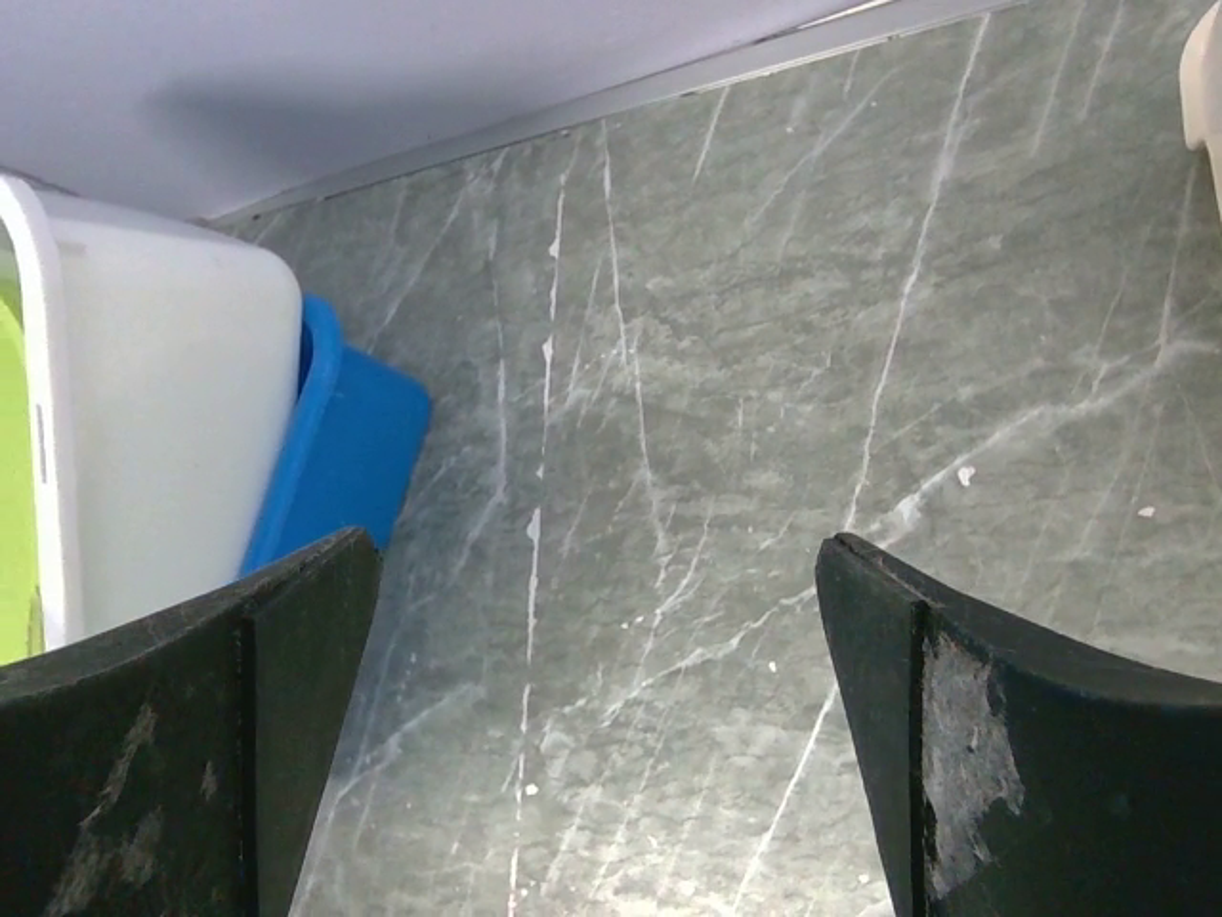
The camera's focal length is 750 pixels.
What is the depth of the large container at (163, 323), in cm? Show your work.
Real span ≈ 13.5 cm
Edge pixels: (30, 412), (297, 379)
Span in pixels = √((297 - 30)² + (412 - 379)²) = 269 px
Distance = focal length × real span / span in pixels = 750 × 13.5 / 269 = 37.6 cm
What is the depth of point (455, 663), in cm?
51.0
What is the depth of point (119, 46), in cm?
51.4
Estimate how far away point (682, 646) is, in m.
0.431
